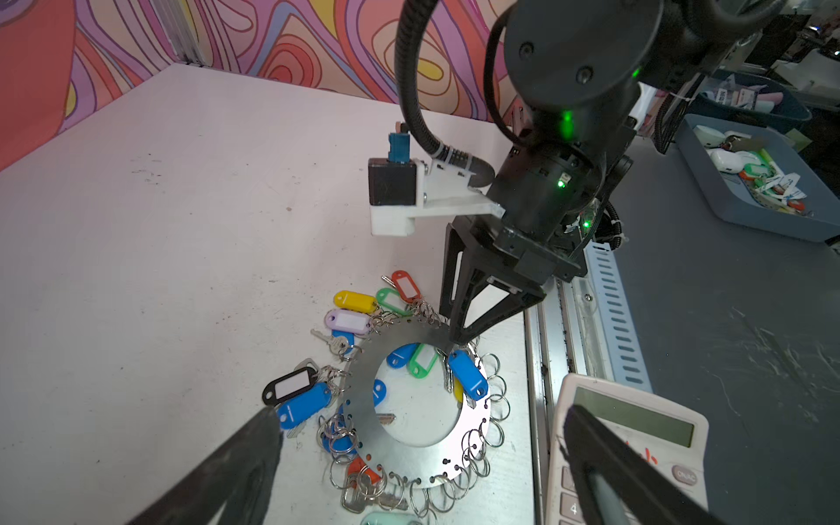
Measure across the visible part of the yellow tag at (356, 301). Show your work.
Real size ≈ 5.1 cm
Edge pixels: (334, 296), (377, 307)
Apparent size = √((377 − 334)² + (307 − 296)²) = 44 px
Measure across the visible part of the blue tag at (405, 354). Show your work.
Real size ≈ 3.4 cm
Edge pixels: (389, 365), (418, 346)
Apparent size = √((418 − 389)² + (365 − 346)²) = 35 px
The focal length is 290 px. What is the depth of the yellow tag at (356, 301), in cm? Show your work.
Distance from the camera = focal length × real size / apparent size = 290 × 5.1 / 44 = 33.6 cm
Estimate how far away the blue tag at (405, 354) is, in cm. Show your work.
Distance from the camera = focal length × real size / apparent size = 290 × 3.4 / 35 = 28.2 cm
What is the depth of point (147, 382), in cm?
26.6
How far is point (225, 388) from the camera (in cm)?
26.9
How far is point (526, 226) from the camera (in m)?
0.198
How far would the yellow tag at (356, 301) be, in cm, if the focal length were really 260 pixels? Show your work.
Distance from the camera = focal length × real size / apparent size = 260 × 5.1 / 44 = 30.1 cm
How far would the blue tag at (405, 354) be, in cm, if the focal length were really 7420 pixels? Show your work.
Distance from the camera = focal length × real size / apparent size = 7420 × 3.4 / 35 = 720.8 cm
